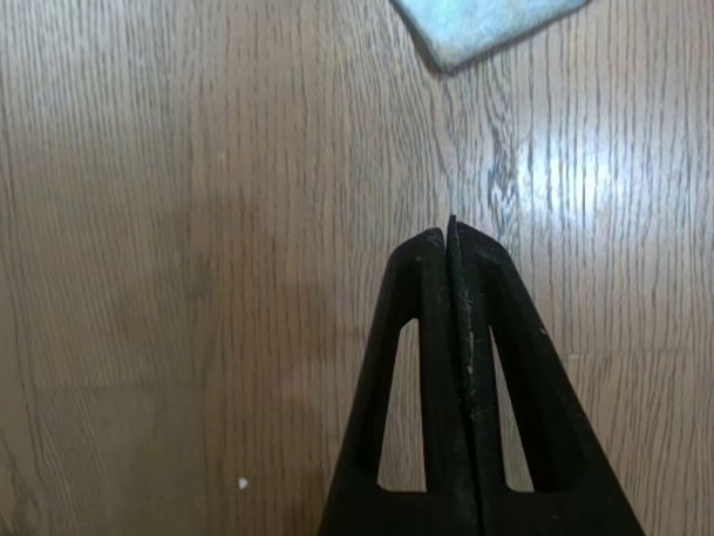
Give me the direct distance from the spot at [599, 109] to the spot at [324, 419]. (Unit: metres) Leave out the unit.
0.312
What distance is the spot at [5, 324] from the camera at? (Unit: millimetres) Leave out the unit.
596
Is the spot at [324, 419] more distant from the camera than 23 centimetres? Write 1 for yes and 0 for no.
1
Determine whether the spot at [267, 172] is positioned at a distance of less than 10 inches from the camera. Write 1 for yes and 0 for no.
0
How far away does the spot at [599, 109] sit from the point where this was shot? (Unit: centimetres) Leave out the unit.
55.1
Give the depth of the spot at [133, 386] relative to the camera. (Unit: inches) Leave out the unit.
23.3
